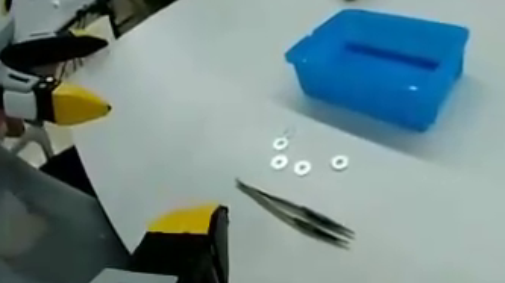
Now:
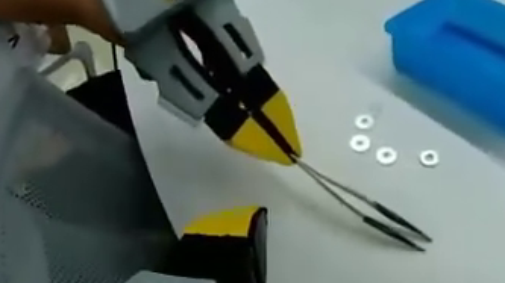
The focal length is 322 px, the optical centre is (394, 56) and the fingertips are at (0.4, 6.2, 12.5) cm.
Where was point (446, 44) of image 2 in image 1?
[347, 62]
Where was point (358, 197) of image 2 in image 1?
[285, 205]
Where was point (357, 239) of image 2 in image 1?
[289, 242]
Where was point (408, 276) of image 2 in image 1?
[338, 268]
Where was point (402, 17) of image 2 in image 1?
[301, 45]
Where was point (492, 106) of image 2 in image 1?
[388, 106]
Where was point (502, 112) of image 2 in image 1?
[402, 110]
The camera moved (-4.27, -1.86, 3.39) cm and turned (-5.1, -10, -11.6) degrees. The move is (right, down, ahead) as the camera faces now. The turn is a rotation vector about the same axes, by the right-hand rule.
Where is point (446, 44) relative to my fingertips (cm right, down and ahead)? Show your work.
In image 1: (347, 62)
Lens distortion: small
With the camera's turn undone = (347, 62) rotated by (5.1, 10, 11.6) degrees = (406, 30)
Parallax in x = 406 - 446 = -40 px
Pixels from centre = 406 - 394 = 12 px
Depth = (focal length · move right - pixels from centre · move ahead) / parallax = (322 · (-4.27) - 12 · 3.39) / (-40) = (-1374.94 - 40.68) / (-40) = -1415.62 / (-40) = 35.4 cm
Right of the camera = (x - centre x) · depth / focal length = (446 - 394) · 35.4 / 322 = 5.7 cm
Down from the camera = (y - centre y) · depth / focal length = (44 - 56) · 35.4 / 322 = -1.3 cm
From the fingertips = (right, down, depth) - fingertips = (5.7, -1.3, 35.4) - (0.4, 6.2, 12.5) = (5.3, -7.5, 22.9) cm
If I closed now, would that point be between the fingertips? no
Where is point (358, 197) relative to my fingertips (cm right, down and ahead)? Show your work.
In image 1: (285, 205)
Lens distortion: too large to triangulate
Depth ≈ 20.9 cm
Right of the camera ≈ -2.5 cm
Down from the camera ≈ 9.9 cm
From the fingertips = (right, down, depth) - fingertips = (-2.5, 9.9, 20.9) - (0.4, 6.2, 12.5) = (-2.9, 3.7, 8.4) cm
If I closed now, would that point be between the fingertips? no
